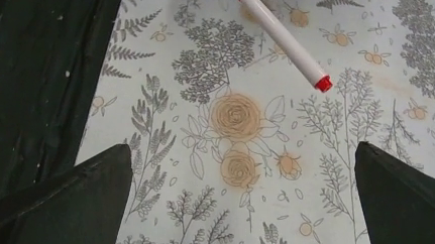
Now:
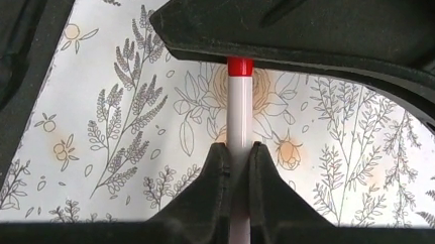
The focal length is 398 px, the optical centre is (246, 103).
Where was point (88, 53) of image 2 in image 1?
[112, 113]
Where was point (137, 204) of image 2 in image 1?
[165, 223]
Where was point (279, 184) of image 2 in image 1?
on the gripper
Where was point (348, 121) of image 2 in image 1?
[340, 130]
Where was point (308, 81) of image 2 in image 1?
[294, 104]
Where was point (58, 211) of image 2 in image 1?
hidden
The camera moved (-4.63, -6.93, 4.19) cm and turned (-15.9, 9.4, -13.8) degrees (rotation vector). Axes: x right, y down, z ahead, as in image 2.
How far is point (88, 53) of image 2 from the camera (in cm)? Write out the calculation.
Match in image 1: (112, 113)
Lens distortion: small
Without the rotation = (112, 113) rotated by (15.9, -9.4, 13.8) degrees = (42, -48)
Disparity in y = -48 - 53 = -101 px
Pixels from centre = -48 - 103 = -151 px
Depth = (focal length * move down - pixels from centre * move ahead) / disparity = (398 * (-6.93) - (-151) * 4.19) / (-101) = (-2758.14 - (-632.69)) / (-101) = -2125.45 / (-101) = 21.0 cm
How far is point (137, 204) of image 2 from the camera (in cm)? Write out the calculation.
Match in image 1: (165, 223)
Lens distortion: small
Without the rotation = (165, 223) rotated by (15.9, -9.4, 13.8) degrees = (85, 82)
Disparity in y = 82 - 204 = -122 px
Pixels from centre = 82 - 103 = -21 px
Depth = (focal length * move down - pixels from centre * move ahead) / disparity = (398 * (-6.93) - (-21) * 4.19) / (-122) = (-2758.14 - (-87.99)) / (-122) = -2670.15 / (-122) = 21.9 cm
